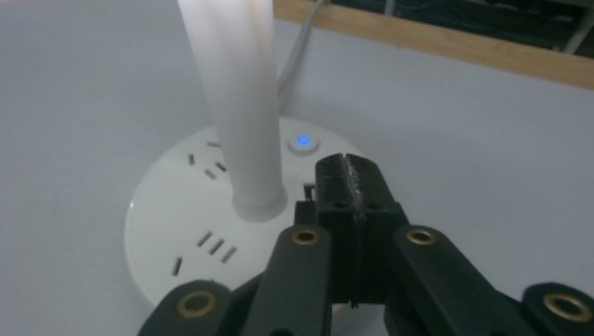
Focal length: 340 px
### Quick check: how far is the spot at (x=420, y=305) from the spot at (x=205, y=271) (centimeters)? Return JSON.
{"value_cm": 9.2}

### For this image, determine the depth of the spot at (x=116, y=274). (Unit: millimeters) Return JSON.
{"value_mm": 160}

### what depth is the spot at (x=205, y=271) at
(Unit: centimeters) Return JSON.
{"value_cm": 13.0}

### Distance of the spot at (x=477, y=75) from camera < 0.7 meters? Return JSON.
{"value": true}

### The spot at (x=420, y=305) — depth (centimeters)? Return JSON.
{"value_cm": 5.9}

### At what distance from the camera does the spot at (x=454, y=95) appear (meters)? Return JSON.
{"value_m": 0.252}

